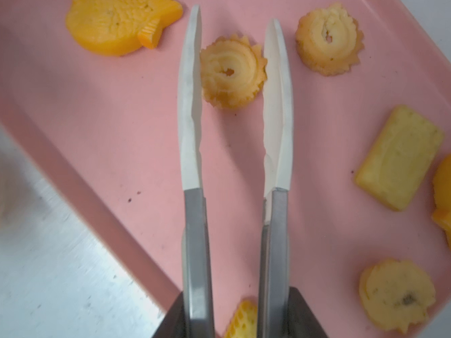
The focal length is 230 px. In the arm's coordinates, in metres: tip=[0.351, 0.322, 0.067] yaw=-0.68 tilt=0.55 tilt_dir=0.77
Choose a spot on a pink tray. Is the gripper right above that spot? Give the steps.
Pink tray: pixel (87, 109)
Where the gripper would land: (222, 266)
Offset right in the picture ~ -0.086 m
Offset up in the picture ~ 0.091 m
Picture right, in the arm's axes = (cos(yaw), sin(yaw)) = (cos(-0.68), sin(-0.68)) = (0.778, -0.629)
Picture up, in the arm's axes = (-sin(yaw), cos(yaw)) = (0.629, 0.778)
Move = offset right * picture right + offset up * picture up = -0.086 * (0.778, -0.629) + 0.091 * (0.629, 0.778) = (-0.010, 0.125) m
New position = tip + move = (0.351, 0.322) + (-0.010, 0.125) = (0.341, 0.447) m
Distance to move = sqrt((-0.010)**2 + 0.125**2) = 0.125 m
Lined up (within 0.02 m)? 0.125 >= 0.02, so no
